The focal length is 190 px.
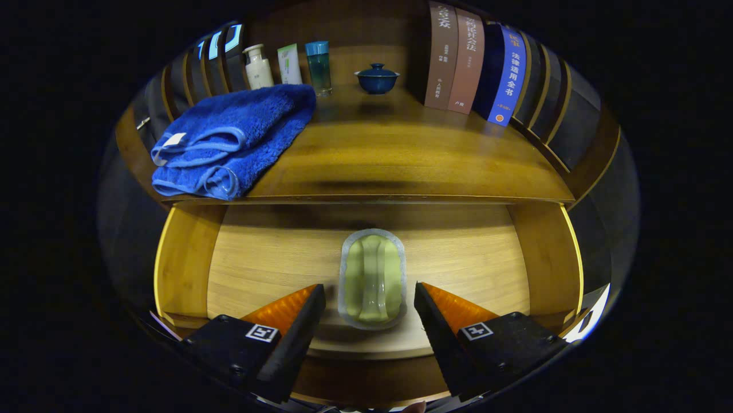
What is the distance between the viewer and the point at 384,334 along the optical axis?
0.17 metres

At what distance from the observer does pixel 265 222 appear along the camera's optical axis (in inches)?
9.89

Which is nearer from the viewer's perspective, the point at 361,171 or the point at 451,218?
the point at 361,171

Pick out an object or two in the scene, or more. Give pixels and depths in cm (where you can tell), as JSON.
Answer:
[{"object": "countertop", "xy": [401, 160], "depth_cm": 15.1}, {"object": "folded towel", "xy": [232, 137], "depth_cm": 10.6}, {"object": "packet", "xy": [372, 277], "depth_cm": 18.7}, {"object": "open drawer", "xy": [189, 261]}, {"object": "pale wooden drawer", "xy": [275, 252], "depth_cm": 22.8}]

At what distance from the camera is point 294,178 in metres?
0.14

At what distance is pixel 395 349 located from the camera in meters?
0.16

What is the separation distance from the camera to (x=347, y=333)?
173 mm

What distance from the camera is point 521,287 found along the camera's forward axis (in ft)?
0.62

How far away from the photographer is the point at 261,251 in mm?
227

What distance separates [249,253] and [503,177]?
328 millimetres

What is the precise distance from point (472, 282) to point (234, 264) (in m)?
0.33

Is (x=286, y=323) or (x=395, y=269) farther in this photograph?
(x=395, y=269)

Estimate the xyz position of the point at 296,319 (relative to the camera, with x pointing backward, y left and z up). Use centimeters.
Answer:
(-8.4, 4.2, -6.9)

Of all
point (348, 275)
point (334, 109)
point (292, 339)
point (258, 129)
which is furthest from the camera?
point (334, 109)

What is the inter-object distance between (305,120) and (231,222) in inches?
8.63

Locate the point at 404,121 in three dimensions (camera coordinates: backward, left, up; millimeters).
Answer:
(-194, -40, 125)

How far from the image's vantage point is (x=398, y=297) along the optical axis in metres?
0.18

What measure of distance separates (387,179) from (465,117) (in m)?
0.20
